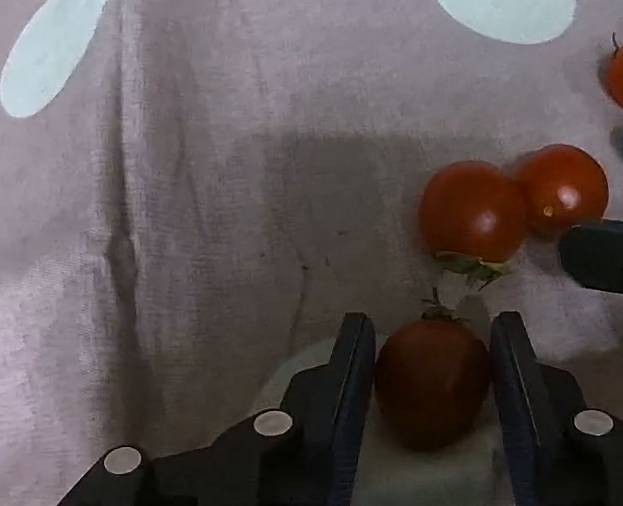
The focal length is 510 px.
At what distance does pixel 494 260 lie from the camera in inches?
4.94

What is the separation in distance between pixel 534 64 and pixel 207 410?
16.4 cm

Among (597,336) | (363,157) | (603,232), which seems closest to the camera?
(603,232)

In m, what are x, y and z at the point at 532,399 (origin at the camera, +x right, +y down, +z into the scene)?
(0.038, 0.027, 0.083)

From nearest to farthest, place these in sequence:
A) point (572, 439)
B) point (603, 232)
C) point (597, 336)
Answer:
point (572, 439), point (603, 232), point (597, 336)

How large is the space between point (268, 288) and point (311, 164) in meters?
0.042

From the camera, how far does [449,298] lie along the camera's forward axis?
0.138 meters

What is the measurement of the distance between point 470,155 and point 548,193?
36mm

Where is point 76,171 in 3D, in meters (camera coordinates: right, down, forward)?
(-0.065, -0.020, 0.127)

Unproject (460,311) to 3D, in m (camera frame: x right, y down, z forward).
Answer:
(0.041, 0.017, 0.136)

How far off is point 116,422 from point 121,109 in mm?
82

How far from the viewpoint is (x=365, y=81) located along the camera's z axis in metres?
0.168

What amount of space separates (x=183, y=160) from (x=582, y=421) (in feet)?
0.400

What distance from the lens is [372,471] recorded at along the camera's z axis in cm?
10.9

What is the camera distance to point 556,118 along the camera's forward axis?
161 mm

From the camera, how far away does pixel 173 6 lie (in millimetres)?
157

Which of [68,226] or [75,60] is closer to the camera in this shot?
[68,226]

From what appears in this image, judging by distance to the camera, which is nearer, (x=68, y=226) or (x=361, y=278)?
(x=68, y=226)

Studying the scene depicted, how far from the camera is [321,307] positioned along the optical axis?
13.9 centimetres

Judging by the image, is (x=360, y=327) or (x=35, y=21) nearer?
(x=360, y=327)

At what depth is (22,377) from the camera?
0.116 meters

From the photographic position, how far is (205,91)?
159 millimetres

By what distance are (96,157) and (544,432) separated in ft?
0.396
